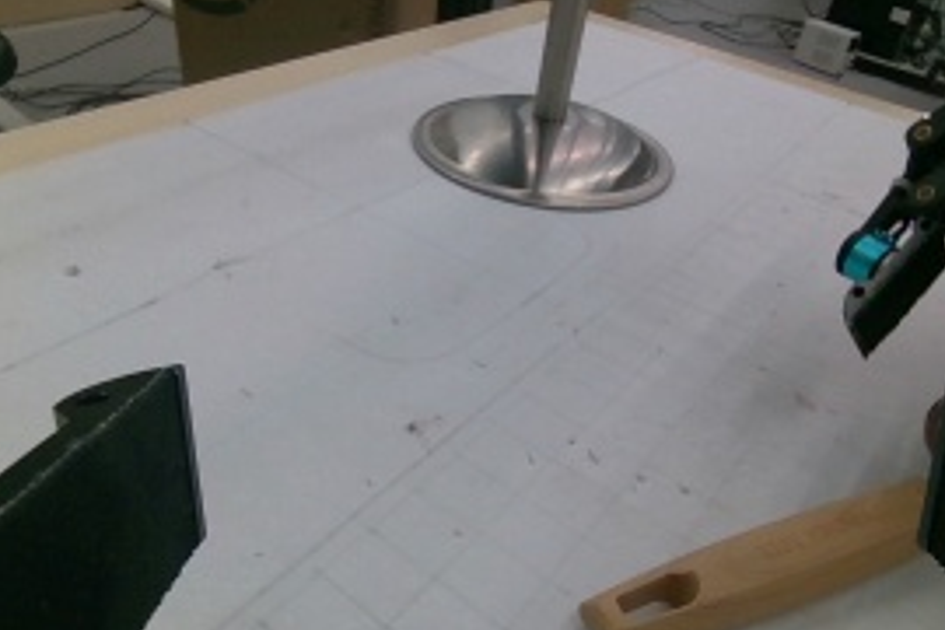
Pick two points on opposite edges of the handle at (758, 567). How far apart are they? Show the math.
Physical span ~ 2.1 cm
Edges: (747, 534), (774, 614)
Span in pixels = sqrt((774 - 747)**2 + (614 - 534)**2) = 84 px
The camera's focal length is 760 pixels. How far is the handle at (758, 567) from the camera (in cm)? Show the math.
Depth = focal length * physical span / span in pixels = 760 * 2.1 / 84 = 19.0 cm
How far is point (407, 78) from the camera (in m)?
0.51
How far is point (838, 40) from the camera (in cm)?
268.2
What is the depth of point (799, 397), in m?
0.29
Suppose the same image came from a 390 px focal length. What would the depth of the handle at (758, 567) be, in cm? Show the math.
Depth = focal length * physical span / span in pixels = 390 * 2.1 / 84 = 9.8 cm
